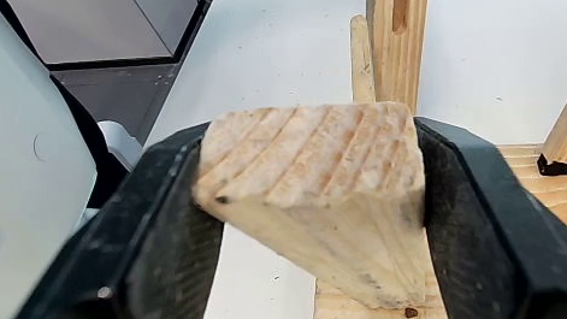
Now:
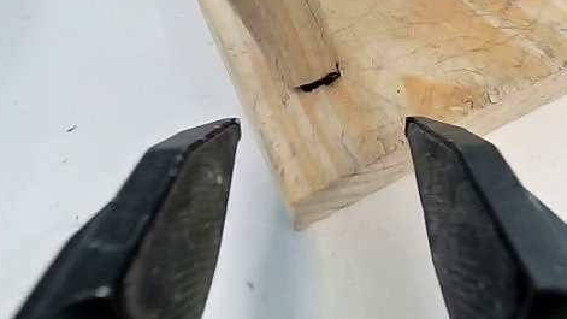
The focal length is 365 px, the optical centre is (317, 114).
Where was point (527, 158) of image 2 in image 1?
out of view
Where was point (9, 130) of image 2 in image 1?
[239, 264]
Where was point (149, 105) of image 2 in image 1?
[316, 280]
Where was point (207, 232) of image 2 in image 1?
on the gripper
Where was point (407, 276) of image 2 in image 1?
out of view
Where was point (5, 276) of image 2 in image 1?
out of view
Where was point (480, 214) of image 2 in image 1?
on the gripper
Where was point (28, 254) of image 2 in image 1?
out of view
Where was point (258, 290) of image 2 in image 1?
out of view
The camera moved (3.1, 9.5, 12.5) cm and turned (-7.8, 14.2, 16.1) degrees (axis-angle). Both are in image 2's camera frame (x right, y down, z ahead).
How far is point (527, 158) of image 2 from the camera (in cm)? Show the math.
In image 1: out of view, so can't triangulate
Depth ≈ 12.5 cm
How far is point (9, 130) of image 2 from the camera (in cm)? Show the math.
In image 1: (239, 264)
Lens distortion: small
Corrected for the turn = (239, 264) rotated by (7.8, -14.2, -16.1) degrees = (186, 246)
Disparity in x = 186 - 9 = 177 px
Pixels from centre = 186 - 317 = -131 px
Depth = (focal length · move right - pixels from centre · move ahead) / disparity = (365 · 3.1 - (-131) · 12.5) / 177 = (1131.5 - (-1637.5)) / 177 = 2769 / 177 = 15.6 cm
